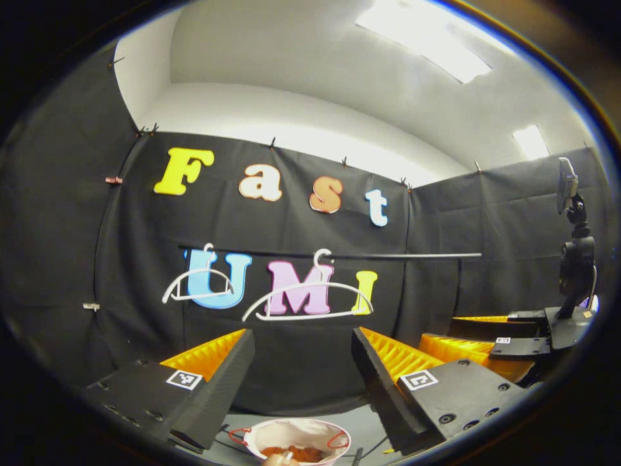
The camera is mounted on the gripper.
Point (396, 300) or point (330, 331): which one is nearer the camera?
point (330, 331)
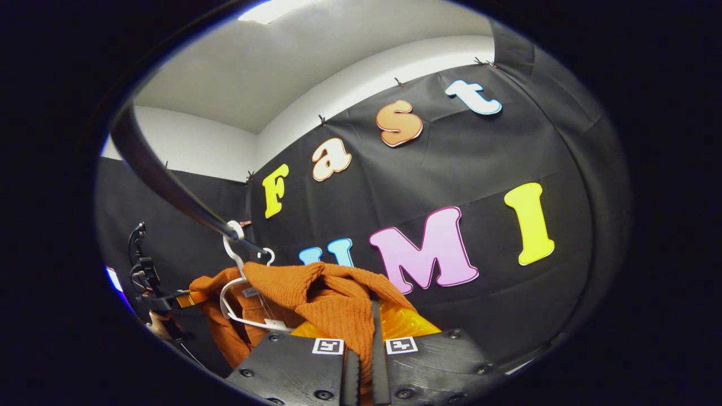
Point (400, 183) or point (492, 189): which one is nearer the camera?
point (492, 189)
